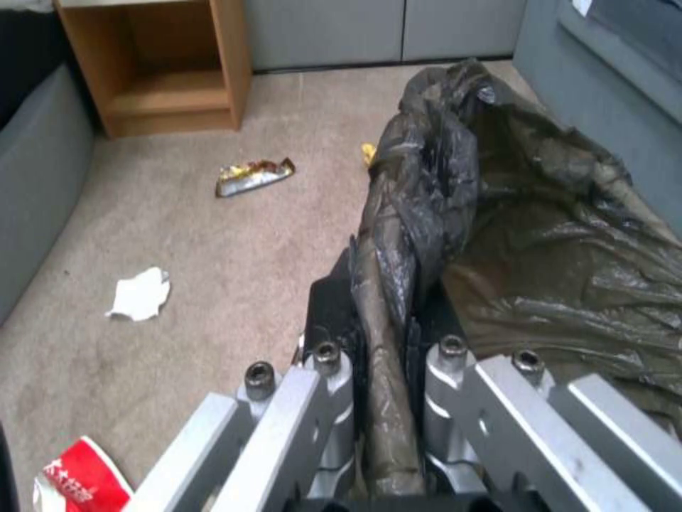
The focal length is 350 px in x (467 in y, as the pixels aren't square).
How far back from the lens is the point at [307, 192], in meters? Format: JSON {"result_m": 0.875}
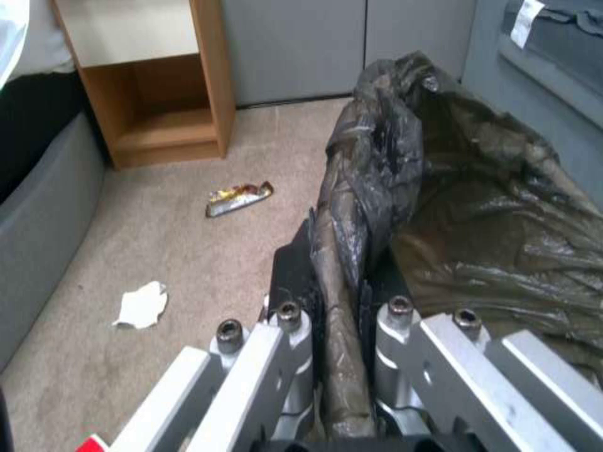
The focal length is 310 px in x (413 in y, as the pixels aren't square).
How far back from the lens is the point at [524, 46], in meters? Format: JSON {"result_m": 0.859}
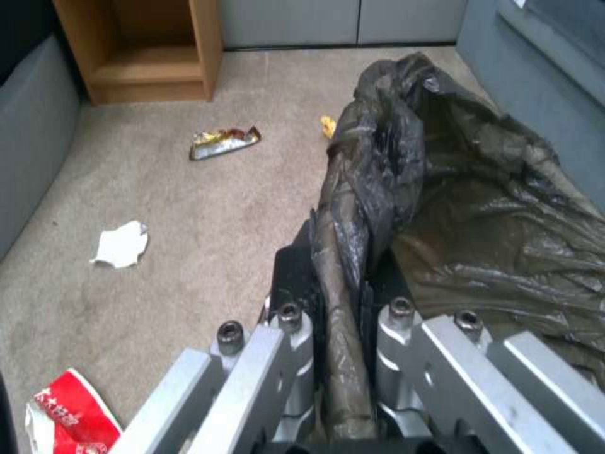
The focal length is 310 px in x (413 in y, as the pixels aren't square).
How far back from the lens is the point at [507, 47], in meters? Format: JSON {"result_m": 0.944}
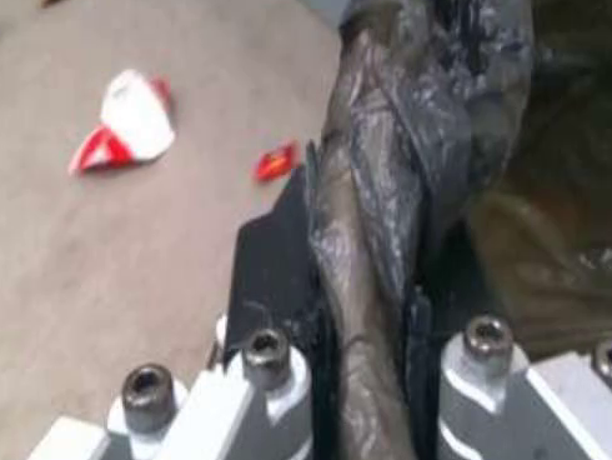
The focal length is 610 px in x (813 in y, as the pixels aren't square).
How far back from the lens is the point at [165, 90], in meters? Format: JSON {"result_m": 0.903}
